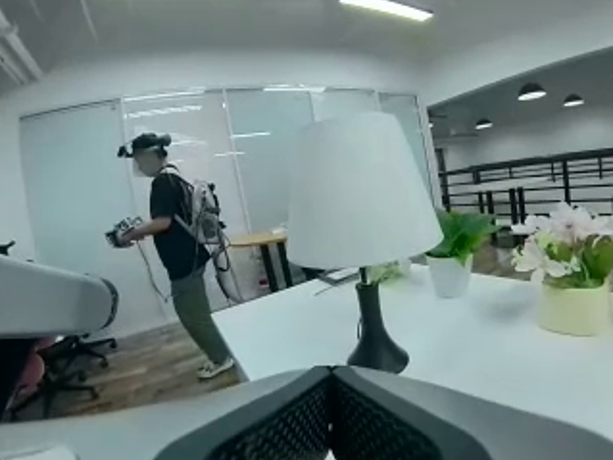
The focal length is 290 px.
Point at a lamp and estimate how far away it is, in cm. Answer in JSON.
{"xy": [362, 204], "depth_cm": 30.3}
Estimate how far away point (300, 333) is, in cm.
55.5
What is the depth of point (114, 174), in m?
2.31
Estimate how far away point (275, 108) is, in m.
3.19
